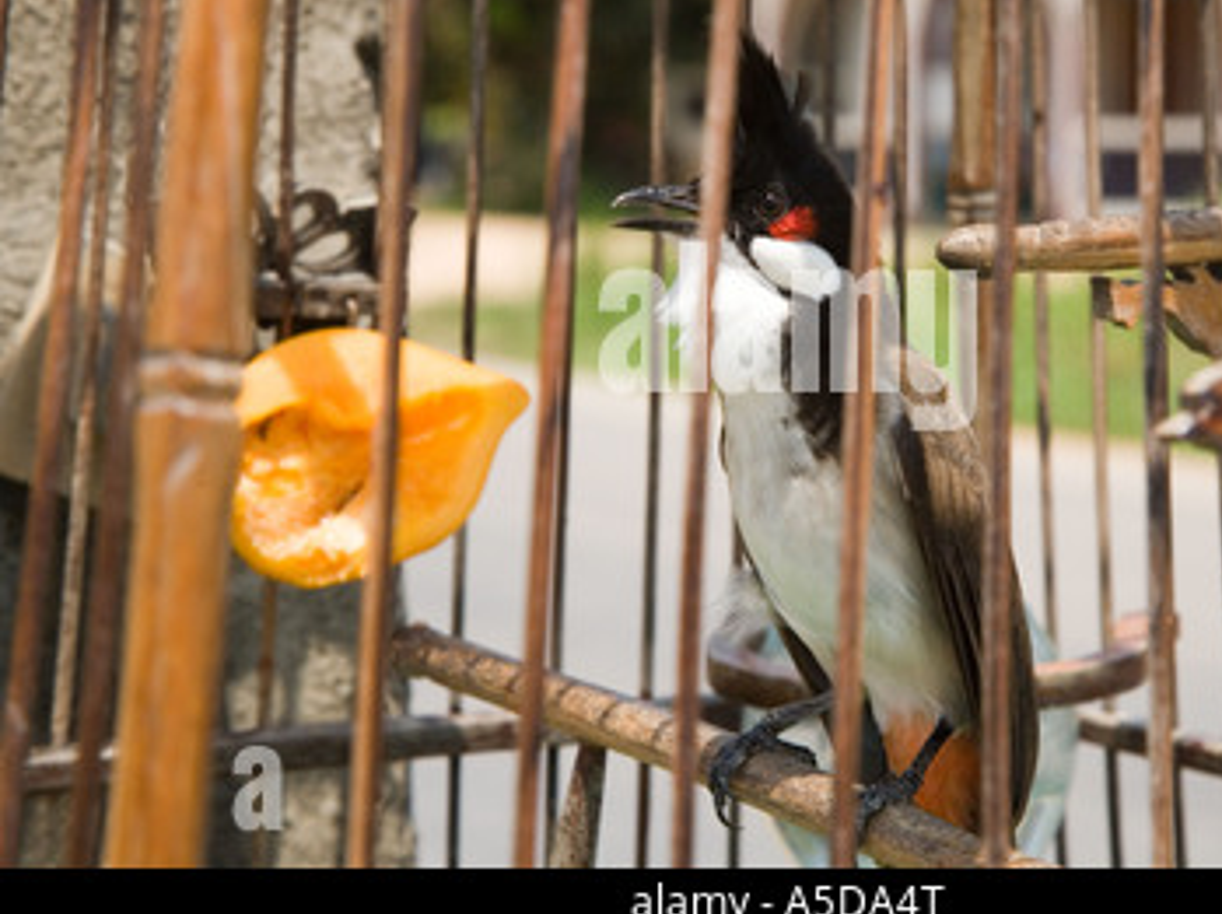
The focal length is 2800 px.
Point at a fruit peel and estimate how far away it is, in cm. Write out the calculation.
Pixel: (334, 453)
Edges: (232, 516), (505, 376)
Apparent size = √((505 − 232)² + (516 − 376)²) = 307 px
Real size ≈ 5.7 cm
Distance from the camera = focal length × real size ÷ apparent size = 2800 × 5.7 ÷ 307 = 52.0 cm
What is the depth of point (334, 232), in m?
0.608
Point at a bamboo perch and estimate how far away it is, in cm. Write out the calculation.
Pixel: (660, 751)
Edges: (393, 639), (1038, 863)
Apparent size = √((1038 − 393)² + (863 − 639)²) = 683 px
Real size ≈ 12.4 cm
Distance from the camera = focal length × real size ÷ apparent size = 2800 × 12.4 ÷ 683 = 50.8 cm
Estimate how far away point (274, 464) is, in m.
0.520
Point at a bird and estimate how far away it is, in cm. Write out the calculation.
Pixel: (803, 474)
Edges: (740, 40), (957, 824)
Apparent size = √((957 − 740)² + (824 − 40)²) = 813 px
Real size ≈ 16.6 cm
Distance from the camera = focal length × real size ÷ apparent size = 2800 × 16.6 ÷ 813 = 57.2 cm
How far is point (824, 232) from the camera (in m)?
0.576
